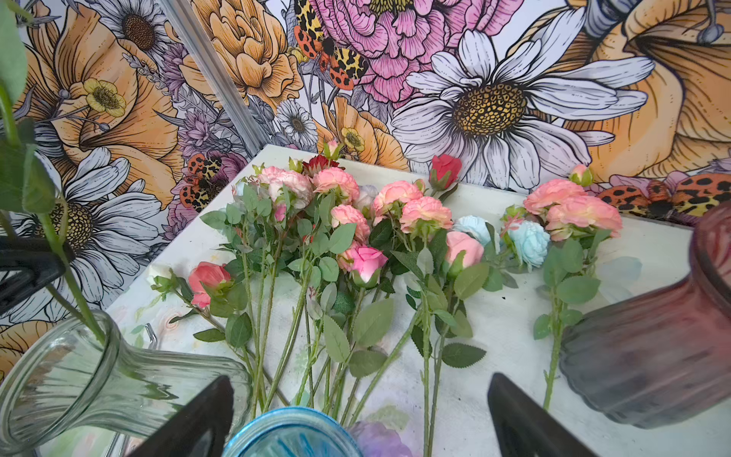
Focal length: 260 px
Question: Fingertips to the stem at pixel (x=379, y=375), what's the distance, in cm? Reply in plain English.
Answer: My estimate: 27.2 cm.

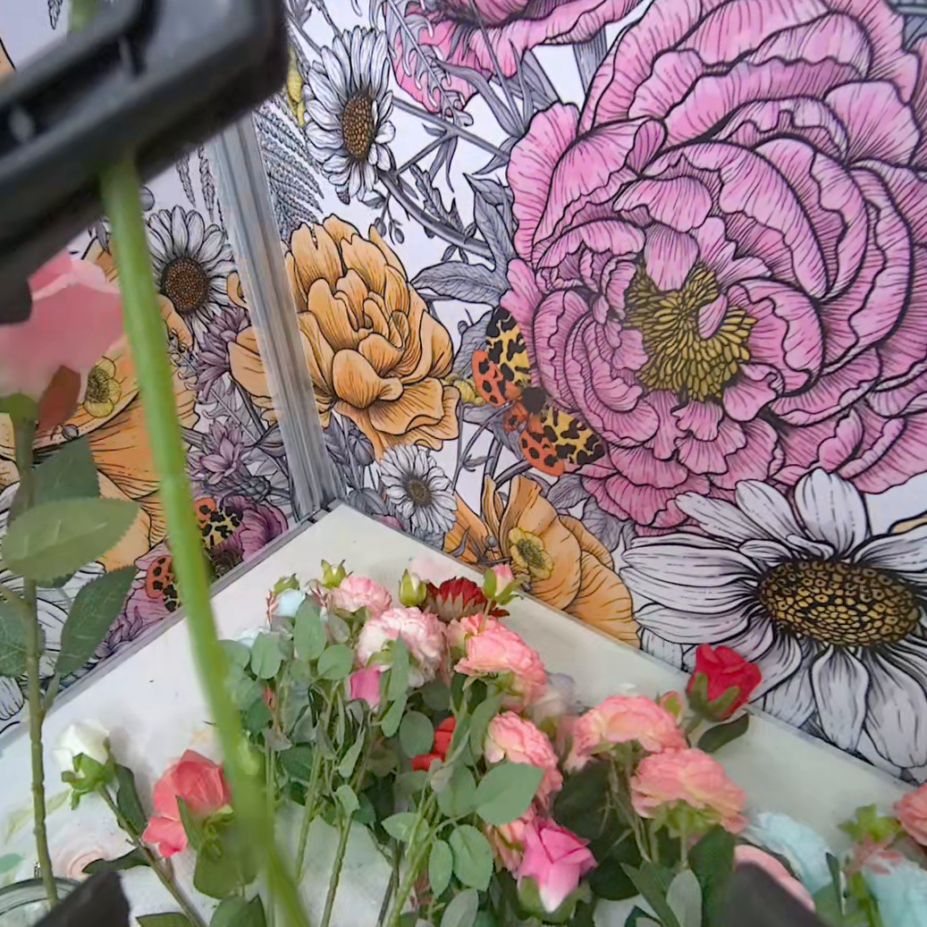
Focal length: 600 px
Question: Fingertips to the stem at pixel (x=119, y=179), what's the distance, in cm? Reply in plain English.
Answer: My estimate: 10.4 cm.

